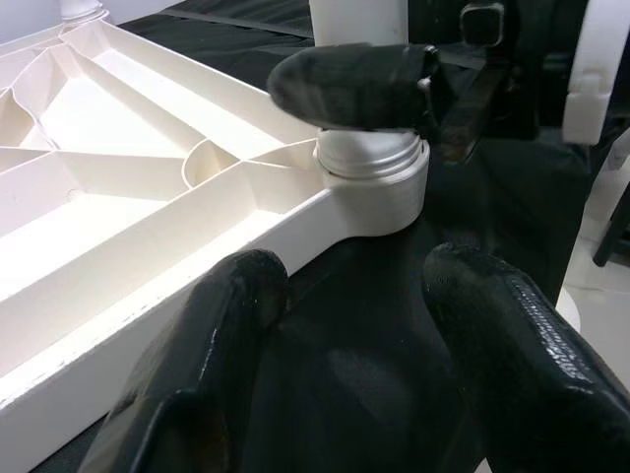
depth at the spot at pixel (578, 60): 0.10 metres.
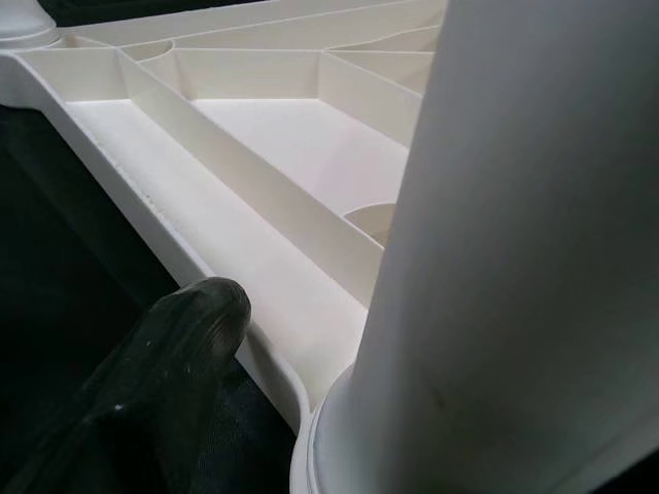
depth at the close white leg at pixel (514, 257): 0.05 metres.
